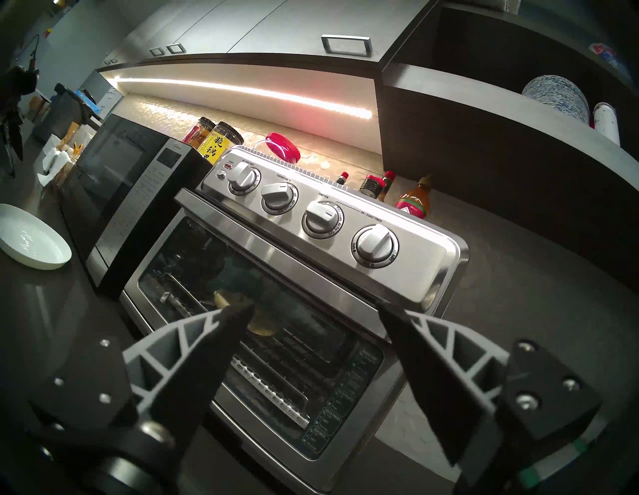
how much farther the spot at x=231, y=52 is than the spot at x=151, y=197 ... 8.3 in
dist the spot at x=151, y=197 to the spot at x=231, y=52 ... 19.3 in
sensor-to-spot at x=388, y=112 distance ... 19.6 in
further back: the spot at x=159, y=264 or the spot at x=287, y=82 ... The spot at x=287, y=82
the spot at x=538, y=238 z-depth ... 20.6 in
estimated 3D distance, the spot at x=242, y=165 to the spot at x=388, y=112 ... 13.8 in
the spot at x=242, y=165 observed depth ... 13.0 in
